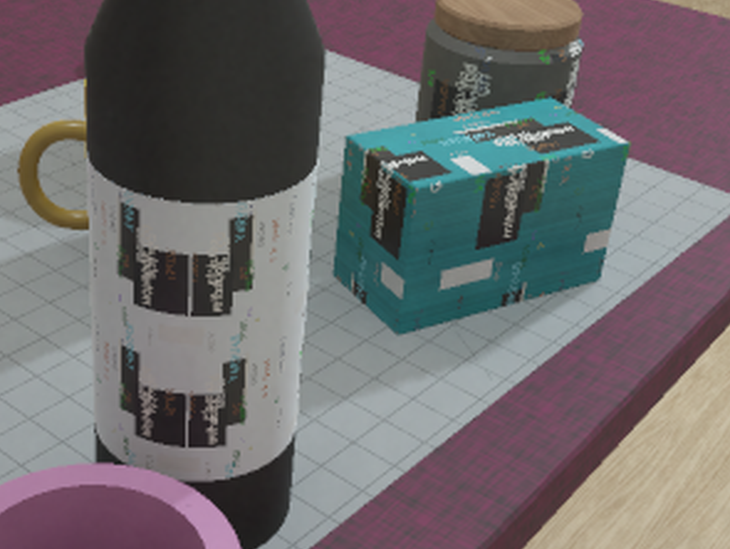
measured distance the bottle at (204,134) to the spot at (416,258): 8.9 inches
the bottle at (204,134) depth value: 14.0 inches
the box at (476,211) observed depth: 22.5 inches
